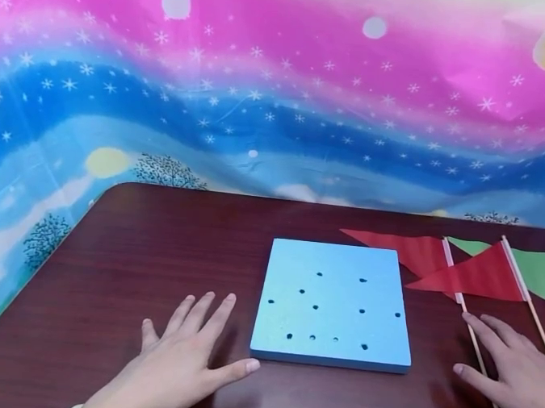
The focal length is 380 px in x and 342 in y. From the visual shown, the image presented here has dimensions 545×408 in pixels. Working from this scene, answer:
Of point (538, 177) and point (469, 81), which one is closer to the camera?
point (469, 81)

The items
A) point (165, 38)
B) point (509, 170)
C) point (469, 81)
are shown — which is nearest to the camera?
point (469, 81)

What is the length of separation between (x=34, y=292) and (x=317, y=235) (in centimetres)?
42.6

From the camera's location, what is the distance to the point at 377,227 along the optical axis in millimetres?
682

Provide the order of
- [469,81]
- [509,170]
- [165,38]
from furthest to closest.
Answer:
1. [509,170]
2. [165,38]
3. [469,81]

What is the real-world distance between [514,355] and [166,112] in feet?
1.92

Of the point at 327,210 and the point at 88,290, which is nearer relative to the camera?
the point at 88,290

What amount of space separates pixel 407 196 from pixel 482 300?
224 mm

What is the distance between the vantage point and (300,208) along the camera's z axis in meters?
0.73

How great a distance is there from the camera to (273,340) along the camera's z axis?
0.48 m

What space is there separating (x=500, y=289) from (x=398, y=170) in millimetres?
265

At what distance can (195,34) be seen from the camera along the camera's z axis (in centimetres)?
50.2

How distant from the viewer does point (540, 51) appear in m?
0.40

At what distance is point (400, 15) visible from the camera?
15.77 inches

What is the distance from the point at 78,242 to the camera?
660 millimetres

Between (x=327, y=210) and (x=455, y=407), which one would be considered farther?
(x=327, y=210)

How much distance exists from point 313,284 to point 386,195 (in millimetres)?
245

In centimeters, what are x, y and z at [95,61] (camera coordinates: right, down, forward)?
(-25.6, -23.4, 57.4)

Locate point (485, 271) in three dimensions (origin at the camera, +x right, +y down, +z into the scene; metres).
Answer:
(0.352, 0.124, 0.600)

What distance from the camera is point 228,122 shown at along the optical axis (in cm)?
60.3

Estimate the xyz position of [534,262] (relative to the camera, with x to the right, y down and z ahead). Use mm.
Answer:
(451, 111, 616)

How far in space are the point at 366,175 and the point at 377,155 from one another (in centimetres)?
5.8

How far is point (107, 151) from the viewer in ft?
2.30
